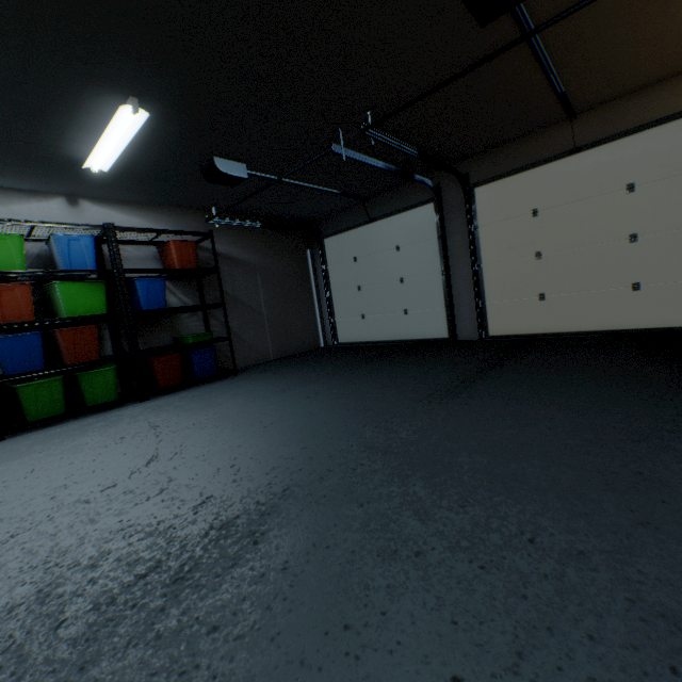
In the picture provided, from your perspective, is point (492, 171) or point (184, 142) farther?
point (492, 171)

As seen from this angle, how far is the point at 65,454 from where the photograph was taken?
2.40 metres

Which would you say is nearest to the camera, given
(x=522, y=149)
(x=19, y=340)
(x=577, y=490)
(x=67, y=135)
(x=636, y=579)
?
(x=636, y=579)

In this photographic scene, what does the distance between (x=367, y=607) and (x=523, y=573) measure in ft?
1.36

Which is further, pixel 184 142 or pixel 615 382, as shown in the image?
pixel 184 142

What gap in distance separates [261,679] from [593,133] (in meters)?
5.15

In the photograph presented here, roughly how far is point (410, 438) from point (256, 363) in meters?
4.29

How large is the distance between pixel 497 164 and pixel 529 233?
1.00m

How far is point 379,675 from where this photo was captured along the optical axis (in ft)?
2.28

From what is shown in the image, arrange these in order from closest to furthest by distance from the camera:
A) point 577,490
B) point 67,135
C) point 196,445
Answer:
point 577,490
point 196,445
point 67,135

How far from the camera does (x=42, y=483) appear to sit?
1.94m

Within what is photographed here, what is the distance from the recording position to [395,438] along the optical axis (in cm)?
186

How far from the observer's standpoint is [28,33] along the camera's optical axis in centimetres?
187

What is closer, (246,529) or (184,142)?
(246,529)

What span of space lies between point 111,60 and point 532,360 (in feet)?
12.8

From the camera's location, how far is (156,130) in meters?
2.94

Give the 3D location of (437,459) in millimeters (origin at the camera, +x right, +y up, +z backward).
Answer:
(440, -542, -1555)

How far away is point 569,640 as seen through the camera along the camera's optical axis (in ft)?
2.32

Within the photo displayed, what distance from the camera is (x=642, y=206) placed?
356cm

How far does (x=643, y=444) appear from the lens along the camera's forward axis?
1430 mm

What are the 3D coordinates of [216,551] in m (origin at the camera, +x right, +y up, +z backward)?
(-0.42, -0.71, -1.14)

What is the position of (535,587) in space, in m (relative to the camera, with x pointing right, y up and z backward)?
(0.48, -0.61, -0.84)

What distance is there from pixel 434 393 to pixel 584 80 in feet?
10.5
